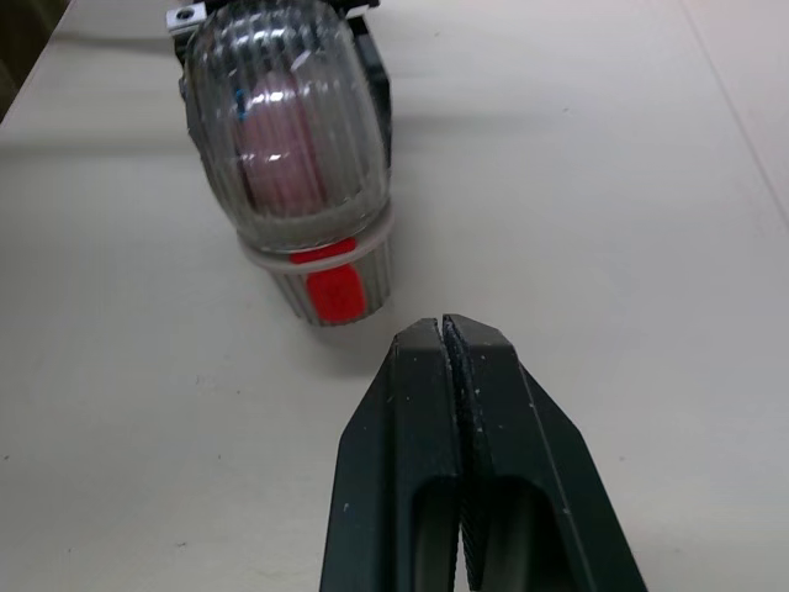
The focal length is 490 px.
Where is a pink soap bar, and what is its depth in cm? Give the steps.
Location: (275, 144)
Edge pixels: (259, 80), (292, 214)
Size in the image = √((292 − 259)² + (214 − 80)²) = 138 px
True size ≈ 3.3 cm
Distance from the camera = focal length × true size / size in the image = 490 × 3.3 / 138 = 11.7 cm
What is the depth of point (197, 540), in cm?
15.0
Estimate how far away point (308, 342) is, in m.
0.181
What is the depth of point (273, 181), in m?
0.121
